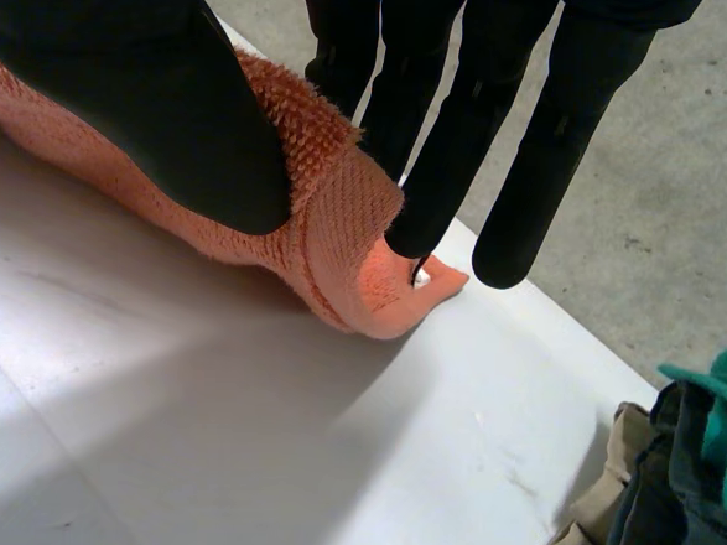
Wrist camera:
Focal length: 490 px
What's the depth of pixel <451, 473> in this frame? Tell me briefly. 0.213 m from the camera.
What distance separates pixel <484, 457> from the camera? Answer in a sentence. I'd estimate 0.239 m.
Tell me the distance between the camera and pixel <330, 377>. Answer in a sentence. That's 0.217 m.
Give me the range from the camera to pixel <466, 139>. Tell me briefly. Maybe 0.132 m.
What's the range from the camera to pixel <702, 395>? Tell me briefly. 0.239 m or so.
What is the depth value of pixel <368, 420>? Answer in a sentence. It's about 0.210 m away.
